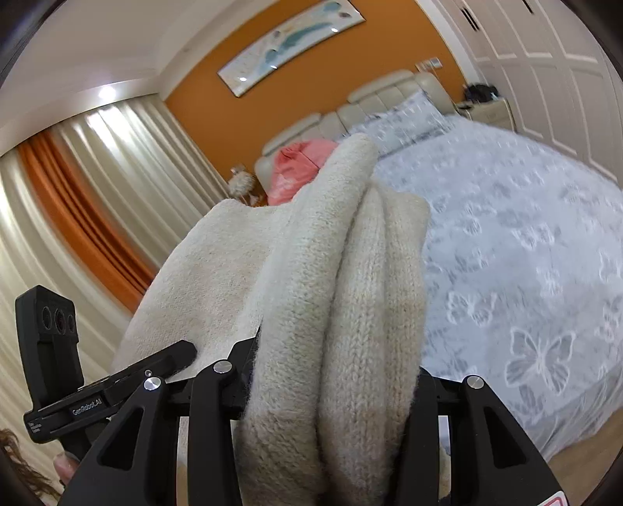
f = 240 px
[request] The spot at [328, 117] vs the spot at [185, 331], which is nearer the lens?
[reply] spot at [185, 331]
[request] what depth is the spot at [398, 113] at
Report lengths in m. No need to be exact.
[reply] 1.4
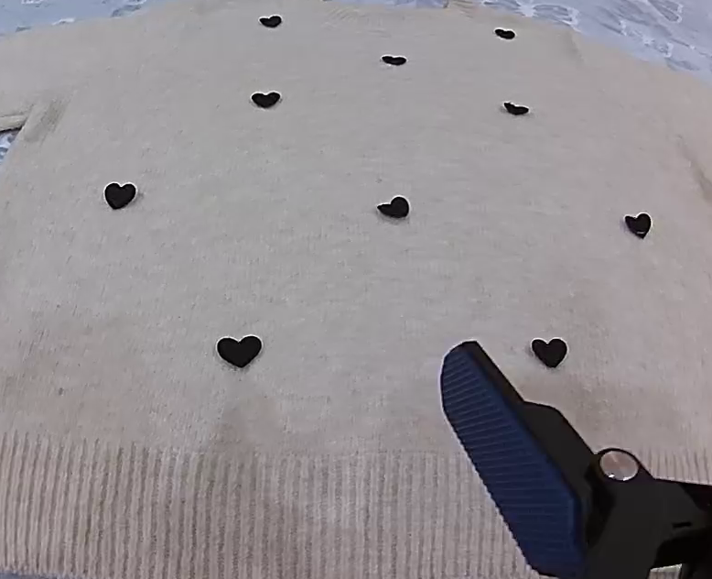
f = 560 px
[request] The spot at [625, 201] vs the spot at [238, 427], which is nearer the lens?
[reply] spot at [238, 427]
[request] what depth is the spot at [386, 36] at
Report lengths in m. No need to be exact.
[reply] 0.5
